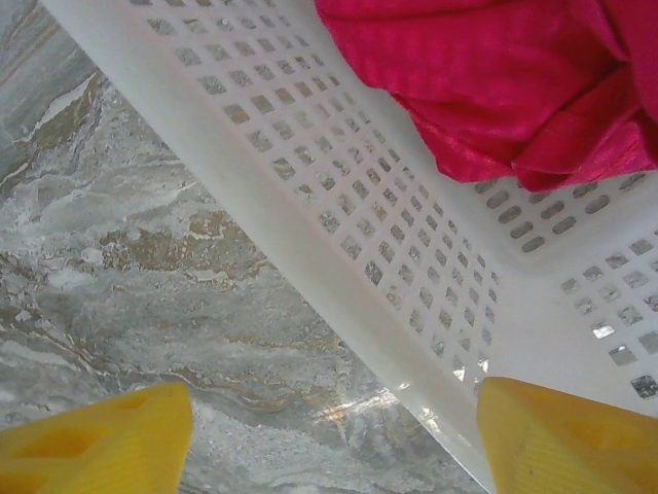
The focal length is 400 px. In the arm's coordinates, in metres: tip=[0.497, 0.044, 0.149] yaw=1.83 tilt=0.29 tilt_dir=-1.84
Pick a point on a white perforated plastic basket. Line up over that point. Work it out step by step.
White perforated plastic basket: pixel (308, 175)
Where the gripper would land: (355, 346)
Error right in the image ≈ -0.019 m
Error up in the image ≈ 0.046 m
Image right, in the arm's axes = (cos(yaw), sin(yaw)) = (cos(1.83), sin(1.83)) = (-0.256, 0.967)
Image up, in the arm's axes = (-sin(yaw), cos(yaw)) = (-0.967, -0.256)
Move = error right * image right + error up * image up = -0.019 * (-0.256, 0.967) + 0.046 * (-0.967, -0.256) = (-0.040, -0.030) m
New position = tip + move = (0.497, 0.044) + (-0.040, -0.030) = (0.457, 0.014) m
Length of the move = sqrt((-0.040)^2 + (-0.030)^2) = 0.050 m
Lined up to begin with (within 0.02 m)? 0.050 >= 0.02, so no
